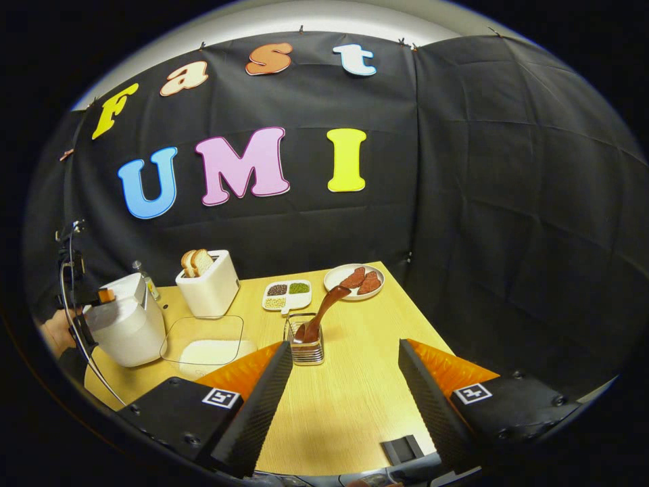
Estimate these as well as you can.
**Question:** which of pixel <172, 326> and pixel <460, 270> does the camera see from farther away
**Answer:** pixel <460, 270>

**Question:** Is the camera more than 700 mm away from pixel <336, 331>? Yes or no?
**Answer:** no

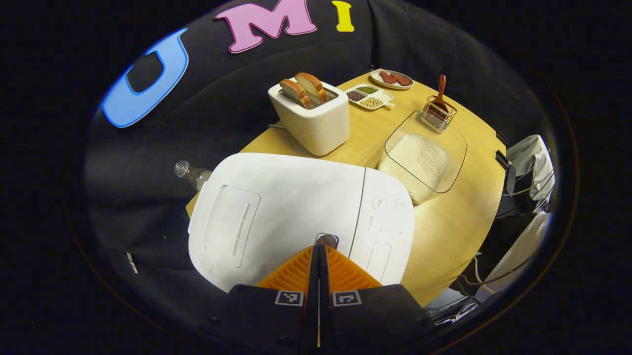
**Question:** which of pixel <334, 235> and pixel <365, 87> does the camera see from farther away
**Answer:** pixel <365, 87>

**Question:** Is the camera more than 100 mm away from pixel <341, 180>? Yes or no?
**Answer:** yes

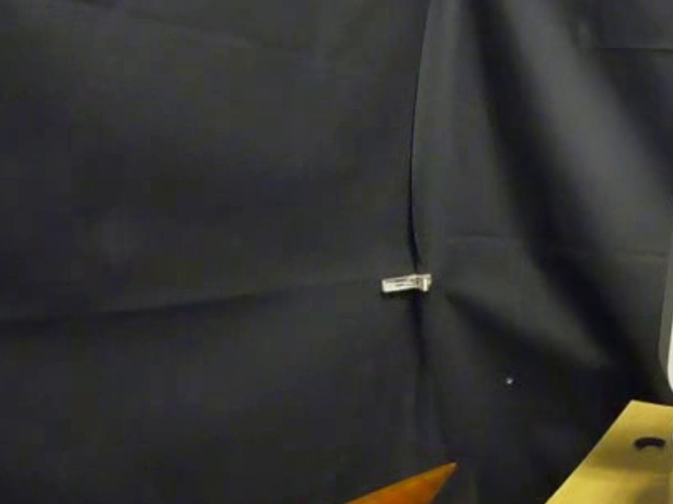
**Question:** which of pixel <582, 347> and pixel <437, 422> does the camera see from farther away
**Answer:** pixel <437, 422>

**Question:** Is the camera more than 430 mm away from pixel <247, 413>? Yes or no?
**Answer:** yes

